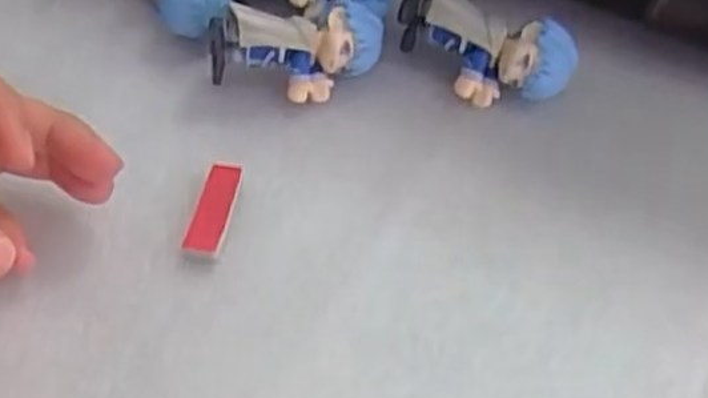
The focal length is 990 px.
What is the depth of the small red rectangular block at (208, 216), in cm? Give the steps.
Opposite edges: (231, 164), (197, 257)
Actual size ~ 3.3 cm
Apparent size = sqrt((231 - 197)**2 + (257 - 164)**2) = 99 px
Distance = focal length * actual size / apparent size = 990 * 3.3 / 99 = 33.0 cm
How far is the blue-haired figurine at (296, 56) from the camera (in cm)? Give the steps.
Opposite edges: (208, 51), (382, 49)
Actual size ~ 6.3 cm
Apparent size = sqrt((382 - 208)**2 + (51 - 49)**2) = 174 px
Distance = focal length * actual size / apparent size = 990 * 6.3 / 174 = 35.8 cm
